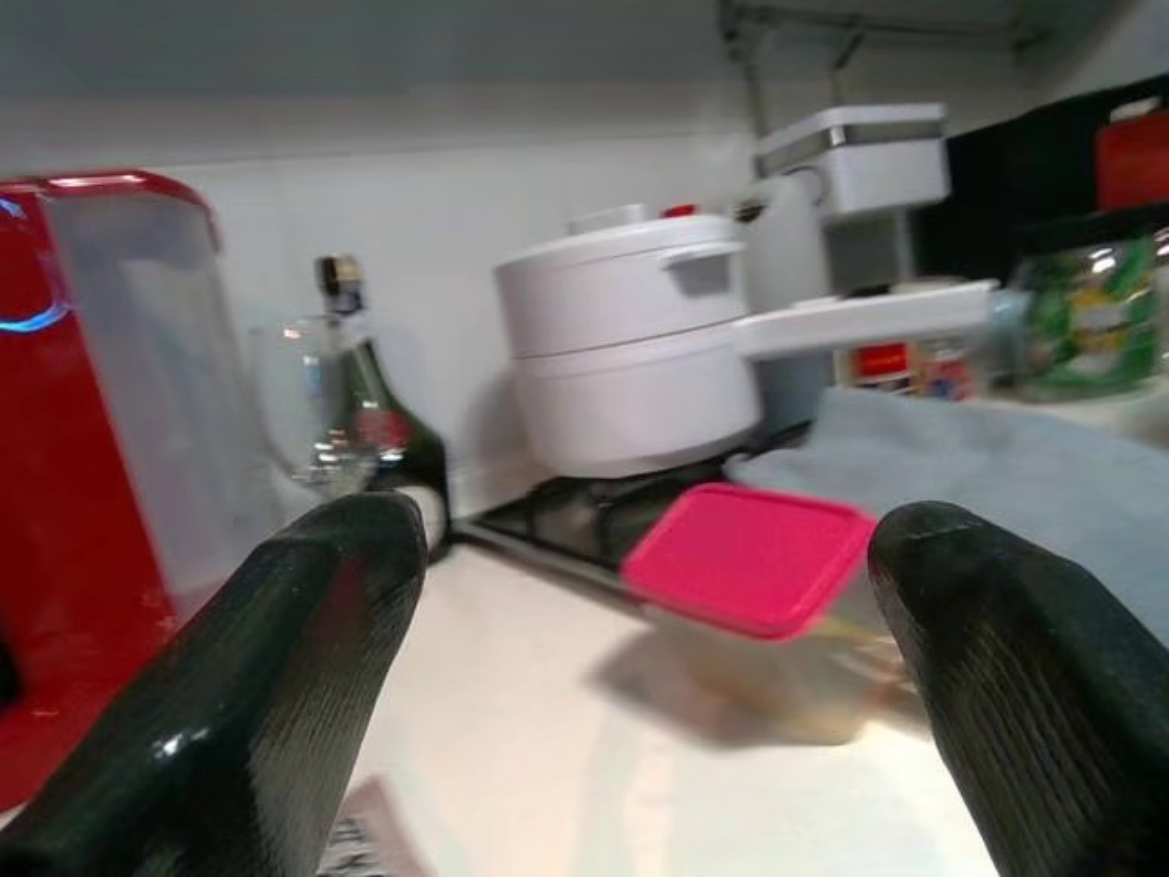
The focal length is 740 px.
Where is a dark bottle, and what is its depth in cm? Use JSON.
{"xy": [384, 428], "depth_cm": 54.1}
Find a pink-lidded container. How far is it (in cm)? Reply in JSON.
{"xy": [753, 580], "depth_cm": 26.5}
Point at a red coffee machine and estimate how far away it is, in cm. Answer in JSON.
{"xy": [136, 488], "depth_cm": 36.6}
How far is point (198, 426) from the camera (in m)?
0.39
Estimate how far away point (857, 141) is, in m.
0.84
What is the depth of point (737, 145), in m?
0.91
